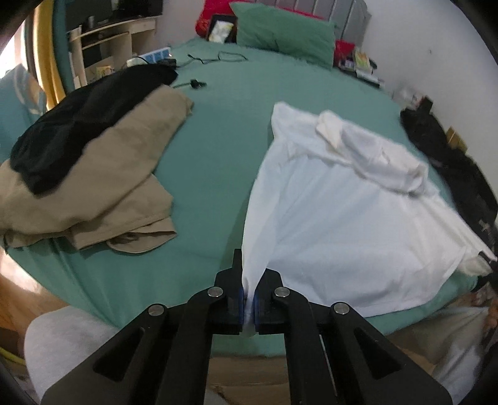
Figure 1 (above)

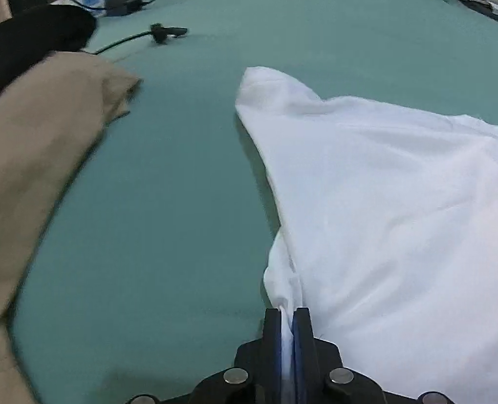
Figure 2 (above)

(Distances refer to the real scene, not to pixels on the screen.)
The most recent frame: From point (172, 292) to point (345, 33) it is 14.2 in.
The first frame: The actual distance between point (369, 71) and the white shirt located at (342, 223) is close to 59.0 in.
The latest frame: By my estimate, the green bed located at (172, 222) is 6.3 in from the camera.
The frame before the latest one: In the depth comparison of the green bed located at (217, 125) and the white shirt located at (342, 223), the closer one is the white shirt.
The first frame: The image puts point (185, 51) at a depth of 27.1 in.
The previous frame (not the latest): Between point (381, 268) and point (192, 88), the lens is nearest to point (381, 268).
